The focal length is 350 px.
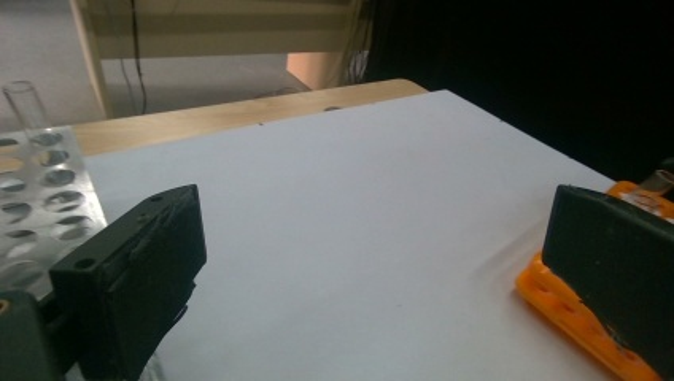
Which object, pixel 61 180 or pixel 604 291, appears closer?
pixel 604 291

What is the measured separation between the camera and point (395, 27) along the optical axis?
56.26 inches

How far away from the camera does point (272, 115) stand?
50.9cm

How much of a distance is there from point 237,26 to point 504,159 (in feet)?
4.626

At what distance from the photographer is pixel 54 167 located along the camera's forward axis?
213 mm

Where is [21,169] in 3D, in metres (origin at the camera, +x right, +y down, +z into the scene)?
(-0.190, -0.013, 0.206)

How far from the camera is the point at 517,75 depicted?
1141 mm

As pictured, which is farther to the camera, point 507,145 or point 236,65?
point 236,65

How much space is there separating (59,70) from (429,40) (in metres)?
1.981

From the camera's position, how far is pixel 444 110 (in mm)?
587

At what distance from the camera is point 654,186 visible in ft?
0.903

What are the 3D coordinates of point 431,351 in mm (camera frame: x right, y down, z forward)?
(67, 114, 243)

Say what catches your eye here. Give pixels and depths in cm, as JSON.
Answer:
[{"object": "orange rack", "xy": [574, 311], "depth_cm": 25.4}]

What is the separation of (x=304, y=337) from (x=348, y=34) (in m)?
1.842

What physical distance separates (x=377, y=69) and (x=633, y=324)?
5.192 ft

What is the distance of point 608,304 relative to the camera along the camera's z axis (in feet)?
0.249

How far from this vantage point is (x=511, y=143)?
0.530m

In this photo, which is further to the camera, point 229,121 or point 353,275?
point 229,121
